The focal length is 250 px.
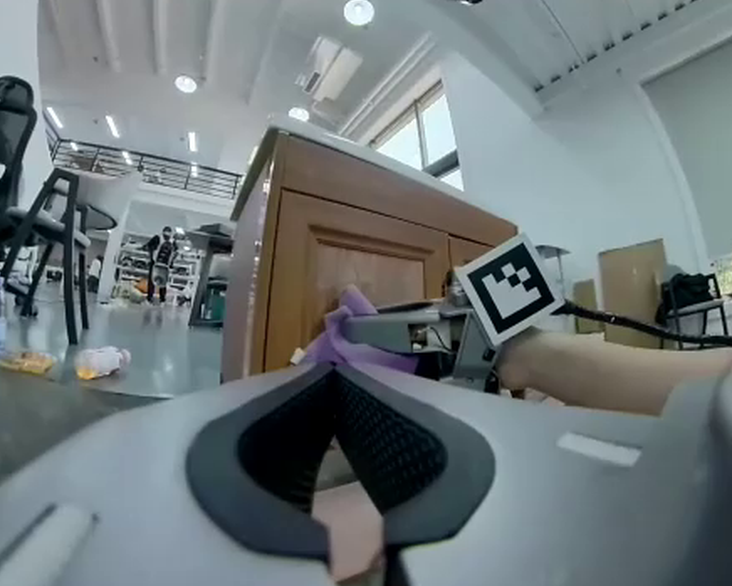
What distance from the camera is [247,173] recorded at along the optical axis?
34.4 cm

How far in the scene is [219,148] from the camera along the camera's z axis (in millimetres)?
5733

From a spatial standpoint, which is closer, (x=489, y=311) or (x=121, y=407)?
(x=489, y=311)

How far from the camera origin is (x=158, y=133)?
4.869m

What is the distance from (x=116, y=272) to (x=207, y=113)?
494.9cm

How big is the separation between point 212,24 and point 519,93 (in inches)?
239.87

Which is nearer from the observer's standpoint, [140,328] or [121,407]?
[121,407]

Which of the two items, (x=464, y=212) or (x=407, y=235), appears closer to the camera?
(x=407, y=235)

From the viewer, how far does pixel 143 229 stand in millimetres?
4840

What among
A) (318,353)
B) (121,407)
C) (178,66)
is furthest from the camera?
(178,66)

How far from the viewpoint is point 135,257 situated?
4.573 metres

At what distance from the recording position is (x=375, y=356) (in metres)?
0.244

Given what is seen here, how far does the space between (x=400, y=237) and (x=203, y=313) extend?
7.881ft

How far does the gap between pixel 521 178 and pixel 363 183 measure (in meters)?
3.209

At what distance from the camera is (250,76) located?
457.9cm

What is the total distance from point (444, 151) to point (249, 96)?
18.760 feet

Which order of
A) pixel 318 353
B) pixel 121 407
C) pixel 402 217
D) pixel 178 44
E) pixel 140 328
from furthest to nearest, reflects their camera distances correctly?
pixel 178 44
pixel 140 328
pixel 121 407
pixel 402 217
pixel 318 353

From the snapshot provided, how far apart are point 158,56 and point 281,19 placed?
354.6 centimetres

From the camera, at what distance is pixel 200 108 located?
4.918 metres

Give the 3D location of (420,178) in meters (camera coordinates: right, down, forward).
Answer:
(0.093, -0.182, 0.384)

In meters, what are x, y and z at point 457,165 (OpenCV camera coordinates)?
(1.553, -2.022, 3.735)

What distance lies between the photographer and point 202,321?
78.52 inches

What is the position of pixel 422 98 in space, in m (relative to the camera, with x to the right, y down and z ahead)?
(1.298, -3.966, 4.290)
